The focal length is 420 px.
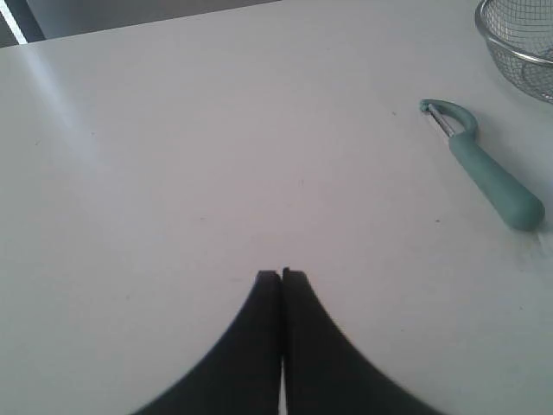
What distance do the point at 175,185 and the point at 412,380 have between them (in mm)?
236

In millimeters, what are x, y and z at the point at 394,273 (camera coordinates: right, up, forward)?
(76, -54, 270)

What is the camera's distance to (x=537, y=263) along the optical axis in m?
0.264

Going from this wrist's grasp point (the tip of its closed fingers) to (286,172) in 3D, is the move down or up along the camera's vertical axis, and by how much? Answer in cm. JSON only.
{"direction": "up", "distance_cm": 4.5}

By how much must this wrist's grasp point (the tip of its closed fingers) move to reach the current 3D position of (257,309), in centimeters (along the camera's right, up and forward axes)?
(-0.5, 0.5, -2.6)

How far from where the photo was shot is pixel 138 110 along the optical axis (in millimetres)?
477

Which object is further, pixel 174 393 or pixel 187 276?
pixel 187 276

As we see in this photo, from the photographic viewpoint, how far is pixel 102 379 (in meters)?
0.243

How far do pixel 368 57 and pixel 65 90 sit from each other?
37.4 centimetres

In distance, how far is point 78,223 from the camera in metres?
0.346

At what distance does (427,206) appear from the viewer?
0.310 meters

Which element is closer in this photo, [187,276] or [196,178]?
[187,276]

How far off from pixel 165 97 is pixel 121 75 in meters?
0.103

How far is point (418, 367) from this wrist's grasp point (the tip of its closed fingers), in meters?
0.143

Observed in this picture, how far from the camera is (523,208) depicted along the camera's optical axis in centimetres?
27.4

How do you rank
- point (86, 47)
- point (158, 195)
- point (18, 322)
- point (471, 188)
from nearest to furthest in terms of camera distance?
point (18, 322), point (471, 188), point (158, 195), point (86, 47)

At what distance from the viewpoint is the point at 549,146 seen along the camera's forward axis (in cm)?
34.3

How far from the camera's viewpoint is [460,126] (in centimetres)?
37.5

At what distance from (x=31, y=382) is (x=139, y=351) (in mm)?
62

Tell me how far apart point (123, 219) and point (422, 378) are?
24.2 centimetres

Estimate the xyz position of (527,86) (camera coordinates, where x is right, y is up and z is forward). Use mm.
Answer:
(225, 91, 383)

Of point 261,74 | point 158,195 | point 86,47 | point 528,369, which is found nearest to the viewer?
point 528,369

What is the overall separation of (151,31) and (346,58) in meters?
0.332

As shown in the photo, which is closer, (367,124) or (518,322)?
(518,322)

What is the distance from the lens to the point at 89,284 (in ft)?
0.971

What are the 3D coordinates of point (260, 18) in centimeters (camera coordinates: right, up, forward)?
(-2.2, 25.7, 64.7)

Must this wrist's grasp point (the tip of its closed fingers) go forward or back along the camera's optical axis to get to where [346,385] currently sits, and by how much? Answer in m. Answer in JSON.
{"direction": "back", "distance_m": 0.053}
